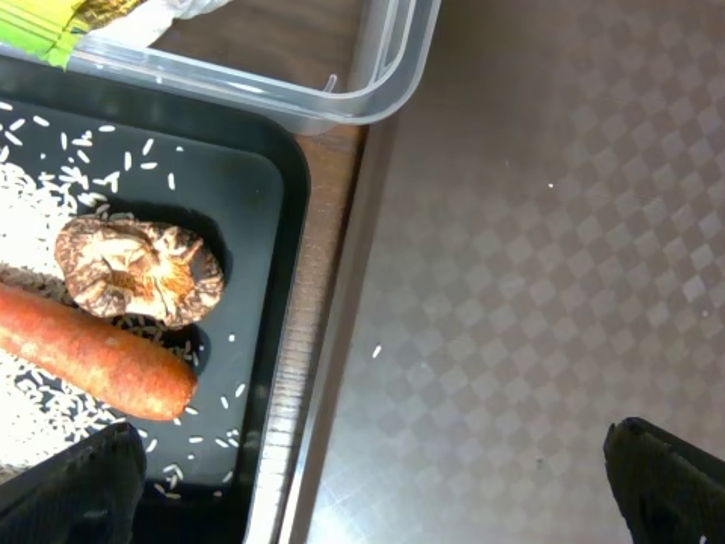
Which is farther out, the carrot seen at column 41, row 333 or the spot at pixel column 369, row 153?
the spot at pixel column 369, row 153

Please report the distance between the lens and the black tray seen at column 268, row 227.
224 millimeters

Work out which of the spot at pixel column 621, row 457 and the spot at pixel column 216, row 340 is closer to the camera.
the spot at pixel column 621, row 457

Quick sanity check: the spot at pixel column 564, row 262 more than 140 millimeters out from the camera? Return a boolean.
true

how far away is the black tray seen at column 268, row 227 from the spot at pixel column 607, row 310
179 millimeters

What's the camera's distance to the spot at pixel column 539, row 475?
258 millimeters

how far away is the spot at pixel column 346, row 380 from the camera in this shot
237 millimeters

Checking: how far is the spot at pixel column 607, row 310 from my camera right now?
253 millimeters

